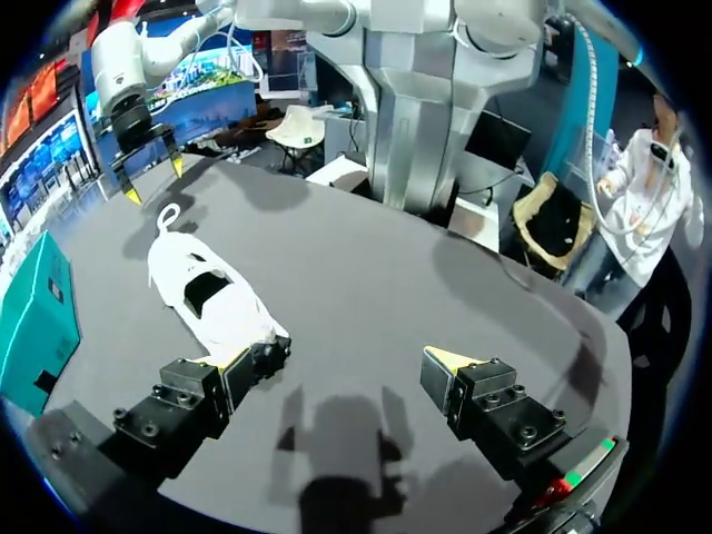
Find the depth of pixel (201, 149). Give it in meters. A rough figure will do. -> Close to 2.64 meters.
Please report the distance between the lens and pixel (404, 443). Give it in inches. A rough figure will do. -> 7 inches or so.
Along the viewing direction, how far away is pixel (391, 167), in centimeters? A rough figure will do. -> About 69 centimeters.
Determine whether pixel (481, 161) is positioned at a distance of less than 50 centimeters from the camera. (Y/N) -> N.
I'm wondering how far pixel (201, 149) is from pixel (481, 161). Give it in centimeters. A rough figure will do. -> The distance is about 348 centimeters.
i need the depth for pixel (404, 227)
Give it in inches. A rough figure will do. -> About 16 inches.
